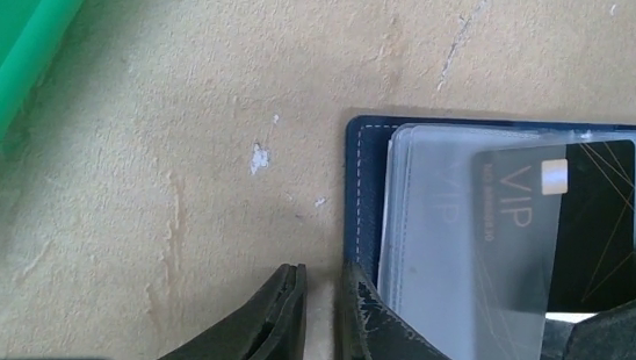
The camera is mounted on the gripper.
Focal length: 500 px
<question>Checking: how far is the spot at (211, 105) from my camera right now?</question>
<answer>approximately 141 mm</answer>
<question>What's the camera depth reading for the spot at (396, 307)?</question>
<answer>approximately 153 mm</answer>
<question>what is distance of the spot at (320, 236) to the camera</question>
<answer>approximately 154 mm</answer>
